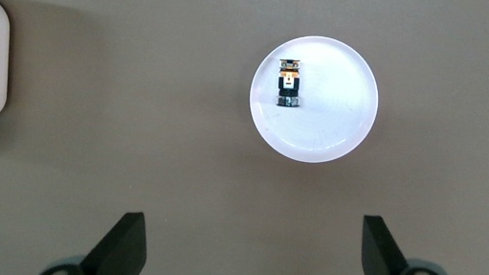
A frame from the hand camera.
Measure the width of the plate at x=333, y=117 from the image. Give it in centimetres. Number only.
18.6

